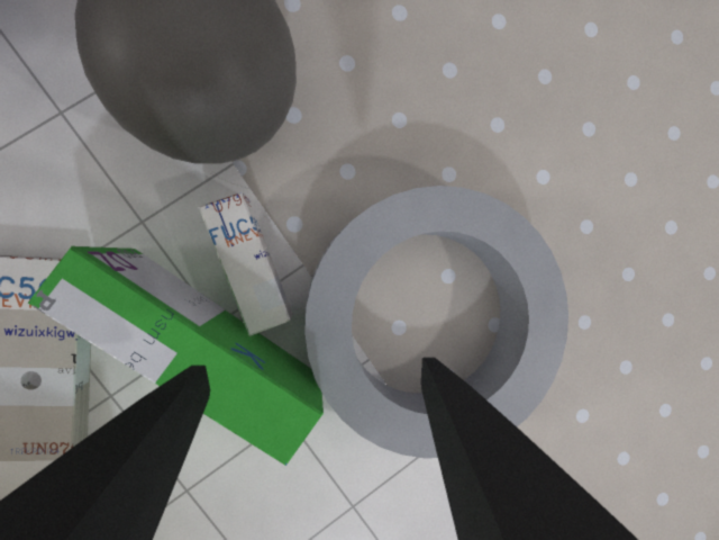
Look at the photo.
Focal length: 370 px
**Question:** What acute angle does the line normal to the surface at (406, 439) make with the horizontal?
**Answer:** Approx. 90 degrees.

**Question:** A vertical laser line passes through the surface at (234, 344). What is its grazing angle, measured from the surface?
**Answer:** Approx. 0 degrees.

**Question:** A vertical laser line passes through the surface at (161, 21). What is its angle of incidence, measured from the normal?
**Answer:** Approx. 10 degrees.

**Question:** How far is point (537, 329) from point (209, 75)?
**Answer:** Approx. 152 mm.

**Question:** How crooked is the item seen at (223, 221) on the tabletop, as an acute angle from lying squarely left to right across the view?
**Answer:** Approx. 70 degrees.

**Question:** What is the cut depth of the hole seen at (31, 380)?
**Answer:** Approx. 4 mm.

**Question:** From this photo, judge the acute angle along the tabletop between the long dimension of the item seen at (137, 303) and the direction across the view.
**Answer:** Approx. 36 degrees.

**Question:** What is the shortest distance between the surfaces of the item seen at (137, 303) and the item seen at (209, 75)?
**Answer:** Approx. 39 mm.

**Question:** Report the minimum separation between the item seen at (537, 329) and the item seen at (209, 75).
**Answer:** Approx. 42 mm.

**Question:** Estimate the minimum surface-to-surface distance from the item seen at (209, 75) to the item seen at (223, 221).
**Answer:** Approx. 12 mm.

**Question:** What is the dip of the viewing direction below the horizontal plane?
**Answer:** Approx. 82 degrees.

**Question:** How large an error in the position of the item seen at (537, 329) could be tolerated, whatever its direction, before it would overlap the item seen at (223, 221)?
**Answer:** Approx. 6 mm.

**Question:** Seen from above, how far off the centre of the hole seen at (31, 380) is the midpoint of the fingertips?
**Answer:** Approx. 111 mm.

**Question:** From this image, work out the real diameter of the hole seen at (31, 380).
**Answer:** Approx. 7 mm.

